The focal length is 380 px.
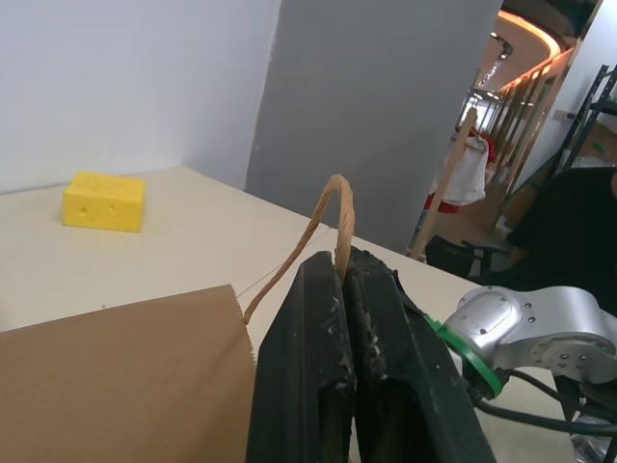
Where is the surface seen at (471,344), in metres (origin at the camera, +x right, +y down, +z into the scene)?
(0.119, 0.082, 0.277)

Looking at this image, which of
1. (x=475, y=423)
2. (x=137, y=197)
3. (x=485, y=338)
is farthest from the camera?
(x=137, y=197)

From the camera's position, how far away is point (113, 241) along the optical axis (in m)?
0.485

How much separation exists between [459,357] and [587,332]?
0.088m

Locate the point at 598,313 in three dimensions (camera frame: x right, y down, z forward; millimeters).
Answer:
(215, 59, 280)

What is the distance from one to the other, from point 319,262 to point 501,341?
0.831 ft

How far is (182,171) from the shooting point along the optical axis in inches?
31.34

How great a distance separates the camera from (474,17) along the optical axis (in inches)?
32.45

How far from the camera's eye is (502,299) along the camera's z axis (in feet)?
0.985

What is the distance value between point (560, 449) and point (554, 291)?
149 mm

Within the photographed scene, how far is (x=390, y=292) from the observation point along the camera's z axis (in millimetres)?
71

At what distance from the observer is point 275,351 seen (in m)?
0.065

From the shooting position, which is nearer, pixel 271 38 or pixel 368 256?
pixel 368 256

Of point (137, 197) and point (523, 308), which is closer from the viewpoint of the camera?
point (523, 308)

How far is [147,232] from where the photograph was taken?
528 millimetres

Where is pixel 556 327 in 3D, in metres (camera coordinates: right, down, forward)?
(0.177, 0.067, 0.269)

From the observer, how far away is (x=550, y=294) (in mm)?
293

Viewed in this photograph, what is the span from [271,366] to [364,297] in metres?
0.020

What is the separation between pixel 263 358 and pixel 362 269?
0.026 m

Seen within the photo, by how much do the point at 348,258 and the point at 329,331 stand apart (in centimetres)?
2.3

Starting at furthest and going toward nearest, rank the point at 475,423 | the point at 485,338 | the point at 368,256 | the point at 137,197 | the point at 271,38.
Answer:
the point at 271,38 → the point at 137,197 → the point at 485,338 → the point at 368,256 → the point at 475,423

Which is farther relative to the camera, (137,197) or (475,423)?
(137,197)

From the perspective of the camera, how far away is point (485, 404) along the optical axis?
33.2cm
